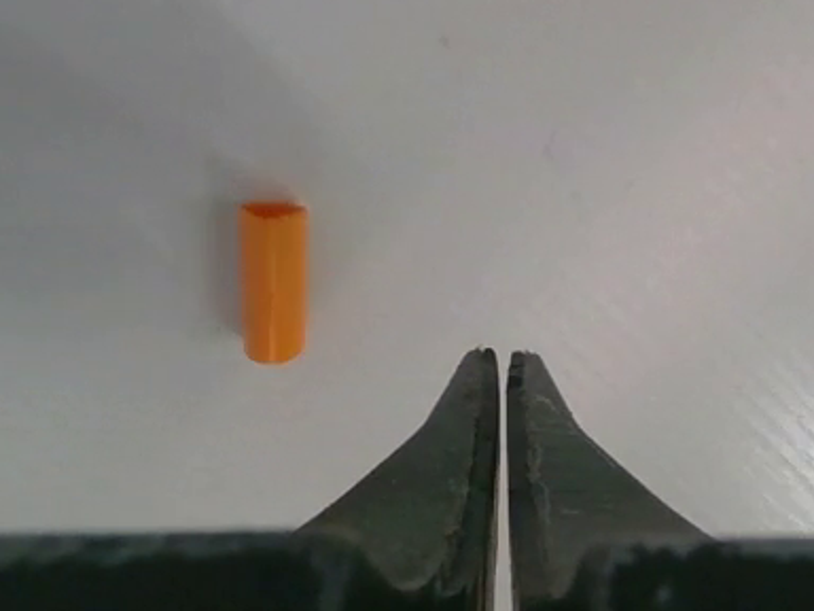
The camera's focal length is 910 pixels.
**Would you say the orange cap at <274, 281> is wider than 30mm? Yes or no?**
no

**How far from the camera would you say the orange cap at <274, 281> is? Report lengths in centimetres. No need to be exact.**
It's about 18cm away.

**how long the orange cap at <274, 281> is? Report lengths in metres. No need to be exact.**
Maybe 0.03m.

